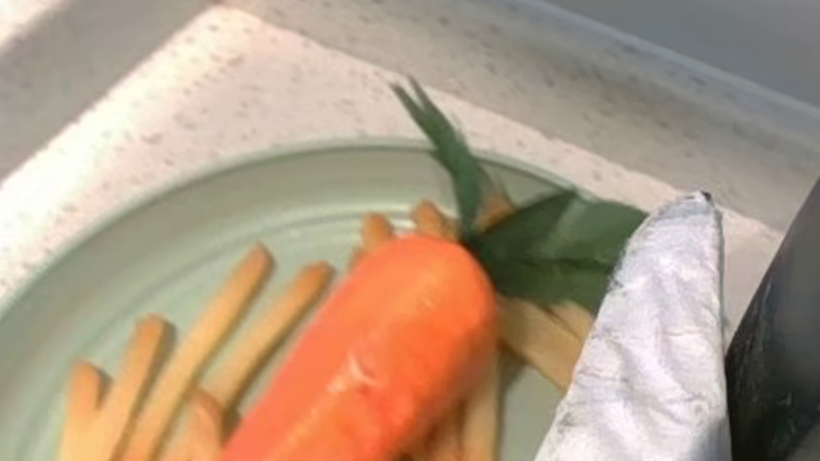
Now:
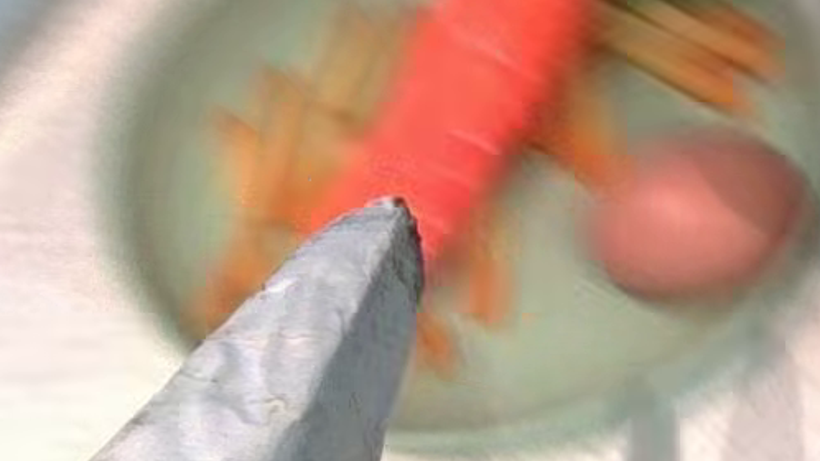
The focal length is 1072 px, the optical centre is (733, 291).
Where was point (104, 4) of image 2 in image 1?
out of view
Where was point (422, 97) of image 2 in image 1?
[283, 419]
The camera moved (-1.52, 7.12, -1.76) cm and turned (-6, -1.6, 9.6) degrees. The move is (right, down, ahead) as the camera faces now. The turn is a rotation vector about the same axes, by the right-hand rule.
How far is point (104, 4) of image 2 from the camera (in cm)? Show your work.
Same point in image 1: out of view, so can't triangulate
Depth ≈ 35.0 cm
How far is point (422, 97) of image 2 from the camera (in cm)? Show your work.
Same point in image 1: (283, 419)
Lens distortion: small
Without the rotation = (283, 419) rotated by (6, 1.6, -9.6) degrees = (340, 375)
Shift in y = 375 − 97 = 278 px
Pixels from centre = 375 − 291 = 84 px
Depth = (focal length × move down − pixels from centre × move ahead) / shift = (1072 × 7.12 − 84 × (-1.76)) / 278 = (7632.64 − (-147.84)) / 278 = 7780.48 / 278 = 28.0 cm
